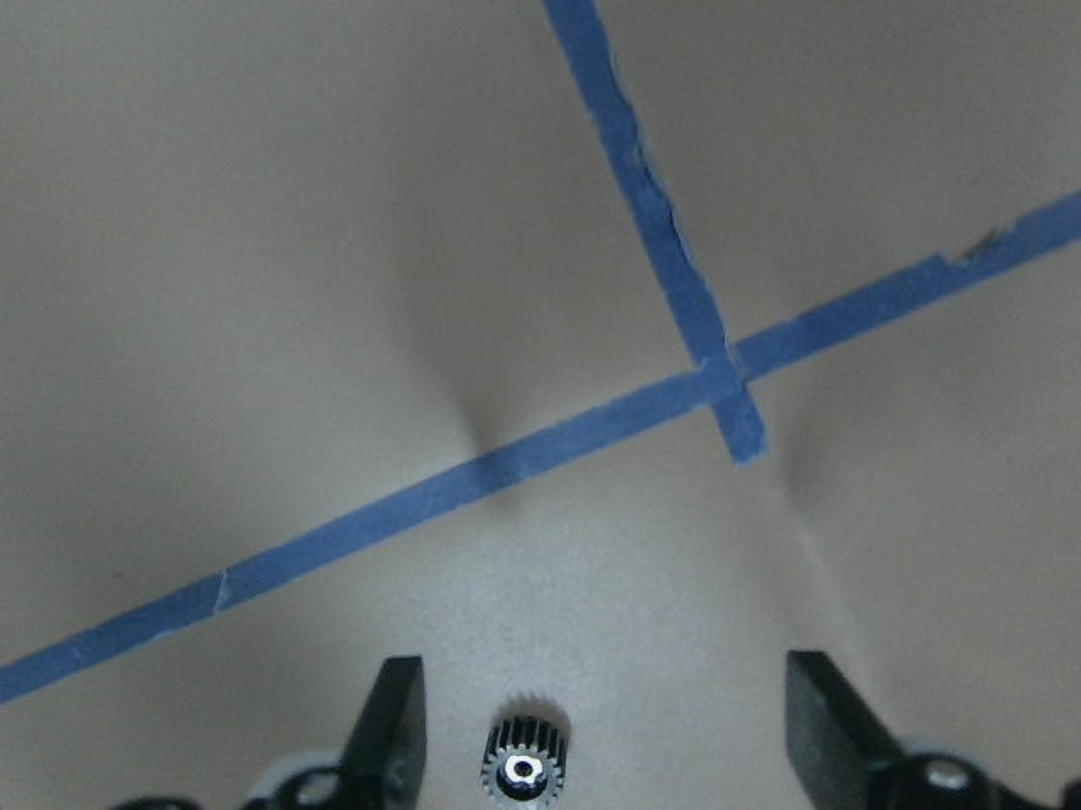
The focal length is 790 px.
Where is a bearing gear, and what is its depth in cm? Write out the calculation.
Location: (524, 768)
Endpoints: (483, 762), (564, 762)
Size in the image = 564 - 483 = 81 px
Real size ≈ 2.2 cm
Distance from the camera = focal length × real size / size in the image = 790 × 2.2 / 81 = 21.5 cm
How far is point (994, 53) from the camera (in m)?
0.166
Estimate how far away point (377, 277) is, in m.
0.186
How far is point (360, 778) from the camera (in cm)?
11.0
